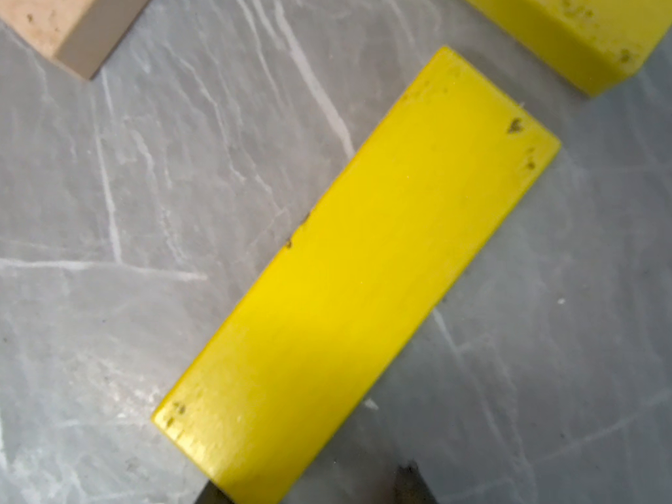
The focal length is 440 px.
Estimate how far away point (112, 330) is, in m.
0.105
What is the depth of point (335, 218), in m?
0.087
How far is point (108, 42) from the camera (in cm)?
10.4
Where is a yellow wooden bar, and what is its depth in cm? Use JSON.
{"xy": [457, 151], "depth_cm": 8.6}
